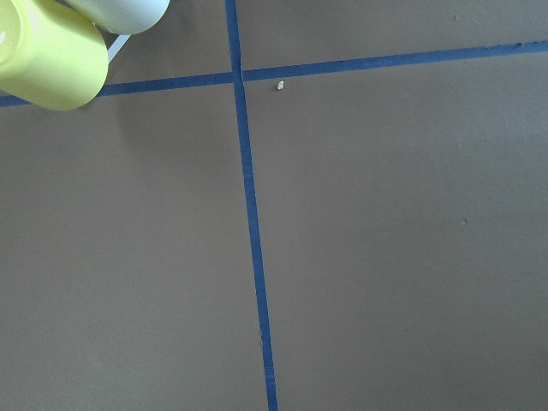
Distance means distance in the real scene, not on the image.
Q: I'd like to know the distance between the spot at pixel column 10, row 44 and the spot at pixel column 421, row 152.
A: 0.33 m
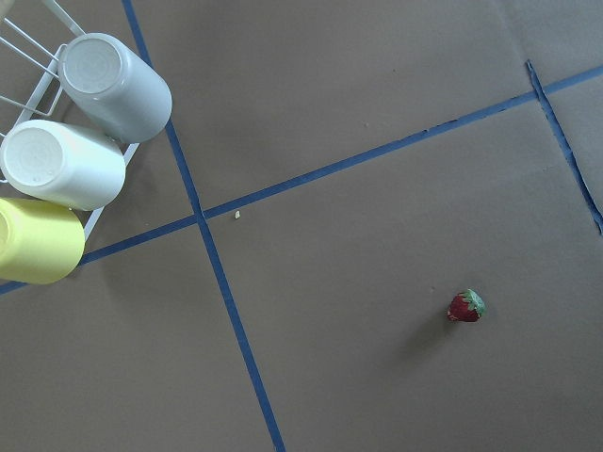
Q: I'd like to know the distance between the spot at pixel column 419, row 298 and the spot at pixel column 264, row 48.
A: 0.32 m
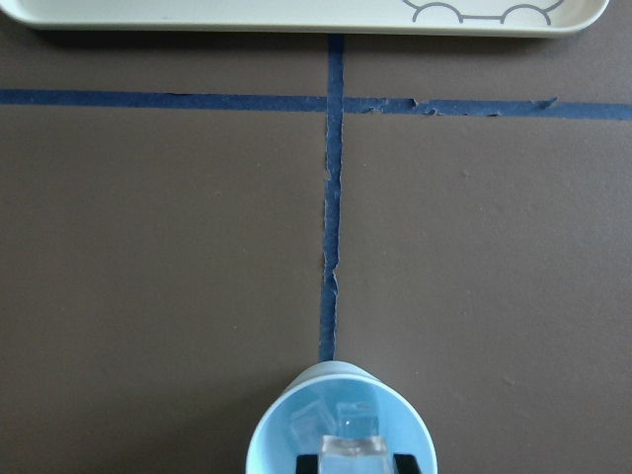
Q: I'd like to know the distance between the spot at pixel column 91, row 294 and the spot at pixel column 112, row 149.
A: 0.09 m
